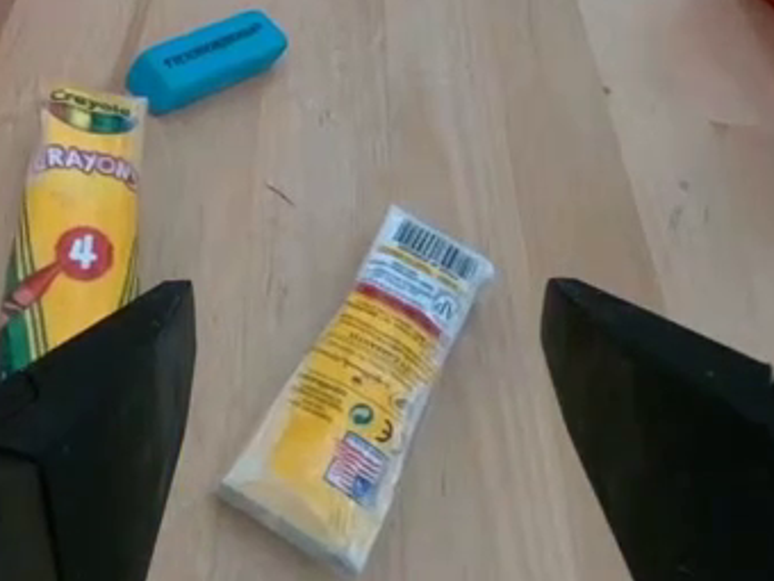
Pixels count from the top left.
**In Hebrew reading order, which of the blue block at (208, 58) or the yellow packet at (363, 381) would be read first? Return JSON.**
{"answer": "the yellow packet"}

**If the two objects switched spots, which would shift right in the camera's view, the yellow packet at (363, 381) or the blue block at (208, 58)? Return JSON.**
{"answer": "the blue block"}

